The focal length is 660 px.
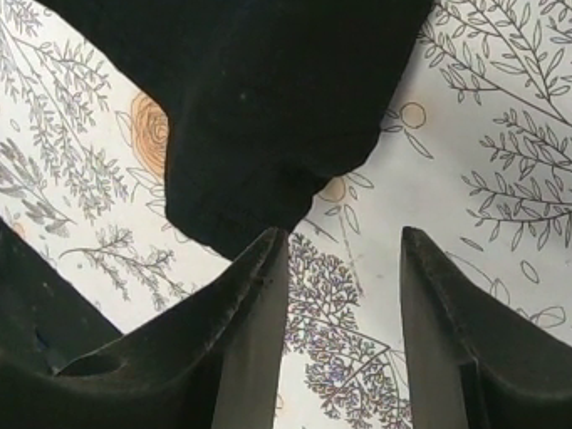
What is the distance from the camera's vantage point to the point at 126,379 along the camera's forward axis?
0.070 meters

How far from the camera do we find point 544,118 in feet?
0.556

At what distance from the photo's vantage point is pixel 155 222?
289 millimetres

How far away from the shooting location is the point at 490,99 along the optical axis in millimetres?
177

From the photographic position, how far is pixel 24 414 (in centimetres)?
4.0

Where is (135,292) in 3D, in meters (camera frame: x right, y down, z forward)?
(-0.069, 0.035, 0.314)

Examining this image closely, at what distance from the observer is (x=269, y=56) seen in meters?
0.194

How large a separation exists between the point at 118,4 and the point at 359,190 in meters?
0.121

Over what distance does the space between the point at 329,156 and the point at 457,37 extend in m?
0.054

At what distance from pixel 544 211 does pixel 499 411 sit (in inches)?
5.46

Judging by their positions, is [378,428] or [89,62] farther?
[89,62]

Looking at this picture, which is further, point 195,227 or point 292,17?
point 195,227

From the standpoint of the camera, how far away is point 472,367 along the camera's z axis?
0.072 m

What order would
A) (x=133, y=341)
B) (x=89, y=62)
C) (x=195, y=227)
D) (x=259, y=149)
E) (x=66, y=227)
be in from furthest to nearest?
(x=66, y=227), (x=89, y=62), (x=195, y=227), (x=259, y=149), (x=133, y=341)

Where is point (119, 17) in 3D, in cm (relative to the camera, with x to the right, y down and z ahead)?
(-6.4, -7.6, 25.6)

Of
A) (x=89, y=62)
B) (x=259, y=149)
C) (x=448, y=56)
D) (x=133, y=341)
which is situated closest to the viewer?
(x=133, y=341)

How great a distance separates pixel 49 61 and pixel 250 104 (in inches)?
5.44

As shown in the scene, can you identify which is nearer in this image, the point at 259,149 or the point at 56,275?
the point at 259,149

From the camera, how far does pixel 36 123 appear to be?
321mm

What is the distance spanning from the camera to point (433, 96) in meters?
0.188

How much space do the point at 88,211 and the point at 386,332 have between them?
16.0cm

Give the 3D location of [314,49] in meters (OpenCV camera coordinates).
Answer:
(0.008, -0.048, 0.190)

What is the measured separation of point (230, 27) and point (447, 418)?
16.2cm
